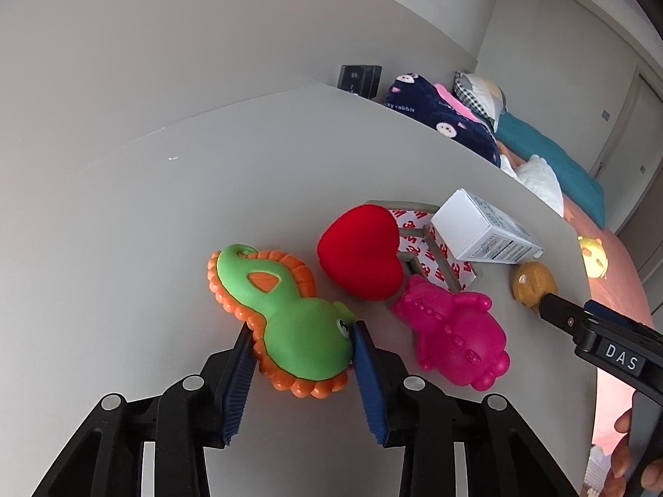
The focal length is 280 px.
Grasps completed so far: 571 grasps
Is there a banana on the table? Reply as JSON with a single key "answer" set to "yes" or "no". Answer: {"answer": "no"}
How wide is the red heart at column 361, row 253, for grasping purposes? Answer: Roughly 4.0 centimetres.
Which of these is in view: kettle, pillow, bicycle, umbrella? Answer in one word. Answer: Pillow
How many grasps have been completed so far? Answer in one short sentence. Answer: 571 grasps have been completed so far.
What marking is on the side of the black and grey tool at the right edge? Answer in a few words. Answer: The white letters DAS
